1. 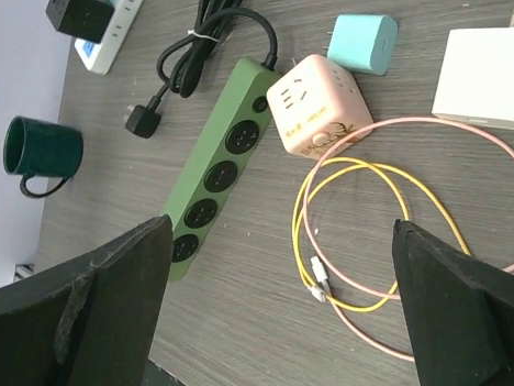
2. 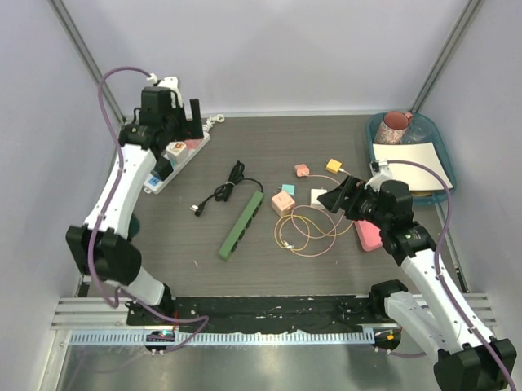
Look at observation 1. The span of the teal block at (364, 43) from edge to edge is 5 cm.
